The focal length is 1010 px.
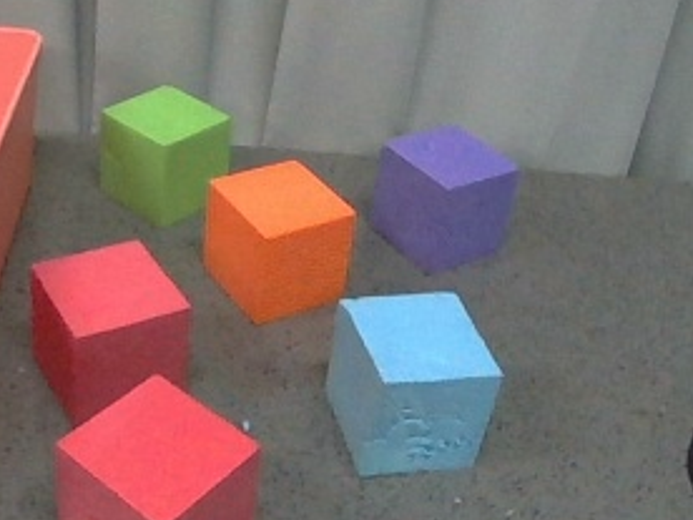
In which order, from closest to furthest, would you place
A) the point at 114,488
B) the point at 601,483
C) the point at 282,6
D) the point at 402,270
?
the point at 114,488
the point at 601,483
the point at 402,270
the point at 282,6

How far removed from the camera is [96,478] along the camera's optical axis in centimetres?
37.6

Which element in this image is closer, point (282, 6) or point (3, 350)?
point (3, 350)

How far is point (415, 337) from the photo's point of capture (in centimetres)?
47.1

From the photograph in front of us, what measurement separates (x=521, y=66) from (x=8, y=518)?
0.46 metres

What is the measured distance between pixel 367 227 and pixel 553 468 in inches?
8.51

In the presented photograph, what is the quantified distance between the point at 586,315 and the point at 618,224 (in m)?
0.12

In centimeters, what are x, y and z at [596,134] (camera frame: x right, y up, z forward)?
(17.3, 8.9, 74.6)

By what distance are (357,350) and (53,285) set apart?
0.481ft

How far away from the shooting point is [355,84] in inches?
28.00

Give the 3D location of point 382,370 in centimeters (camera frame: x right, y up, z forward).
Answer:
(1.5, -4.8, 45.0)

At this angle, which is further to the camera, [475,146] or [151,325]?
[475,146]

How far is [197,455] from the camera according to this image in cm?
39.3

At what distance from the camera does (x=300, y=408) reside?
511 millimetres

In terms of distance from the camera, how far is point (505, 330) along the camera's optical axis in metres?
0.59

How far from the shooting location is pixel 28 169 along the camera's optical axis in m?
0.61

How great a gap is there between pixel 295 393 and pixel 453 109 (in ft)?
0.98

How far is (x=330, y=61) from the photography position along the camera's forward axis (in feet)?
2.30

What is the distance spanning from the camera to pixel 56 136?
0.71m

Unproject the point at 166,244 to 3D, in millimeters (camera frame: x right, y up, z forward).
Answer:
(-111, 9, 614)

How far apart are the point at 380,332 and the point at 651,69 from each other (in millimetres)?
353

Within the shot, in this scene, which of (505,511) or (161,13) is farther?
(161,13)

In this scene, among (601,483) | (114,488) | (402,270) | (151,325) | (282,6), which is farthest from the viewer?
(282,6)
